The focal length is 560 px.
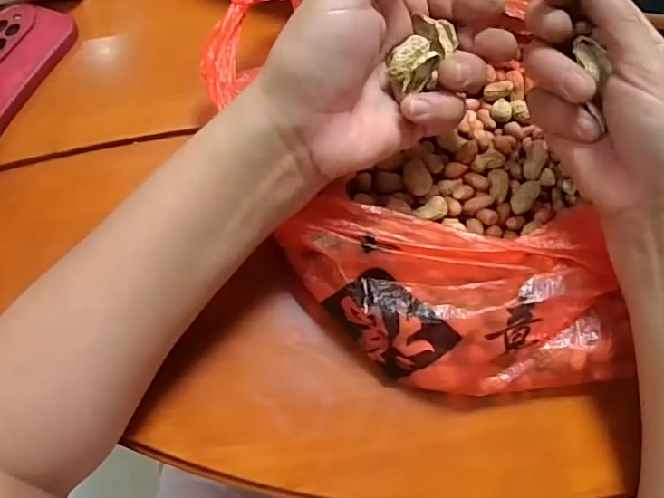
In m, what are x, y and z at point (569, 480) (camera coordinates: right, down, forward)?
(0.126, 0.121, 0.256)

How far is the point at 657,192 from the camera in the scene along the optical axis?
203 mm

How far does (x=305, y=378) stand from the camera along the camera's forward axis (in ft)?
0.892

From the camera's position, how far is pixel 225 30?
0.893 ft

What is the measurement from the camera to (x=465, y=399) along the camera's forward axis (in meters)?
0.273

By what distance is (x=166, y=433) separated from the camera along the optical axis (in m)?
0.258

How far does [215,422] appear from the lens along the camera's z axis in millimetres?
263

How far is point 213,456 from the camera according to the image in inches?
10.02

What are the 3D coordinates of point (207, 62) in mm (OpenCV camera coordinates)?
(-65, -97, 272)

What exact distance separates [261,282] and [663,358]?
202mm

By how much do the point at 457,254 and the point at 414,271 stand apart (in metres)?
0.028

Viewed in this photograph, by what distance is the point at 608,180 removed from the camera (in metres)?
0.219

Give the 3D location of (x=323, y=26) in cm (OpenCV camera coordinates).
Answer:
(-0.4, -8.5, 19.9)

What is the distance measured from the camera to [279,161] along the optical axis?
0.718ft

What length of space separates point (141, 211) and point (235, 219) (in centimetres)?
3.8
